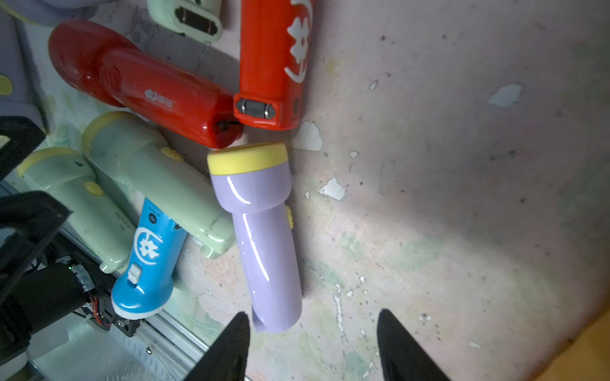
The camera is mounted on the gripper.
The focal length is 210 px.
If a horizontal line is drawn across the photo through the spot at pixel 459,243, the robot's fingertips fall below it.
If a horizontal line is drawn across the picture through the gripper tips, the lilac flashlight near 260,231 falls above it.
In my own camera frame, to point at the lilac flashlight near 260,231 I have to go up.
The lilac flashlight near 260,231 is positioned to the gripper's left.
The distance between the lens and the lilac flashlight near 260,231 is 12.8 cm.
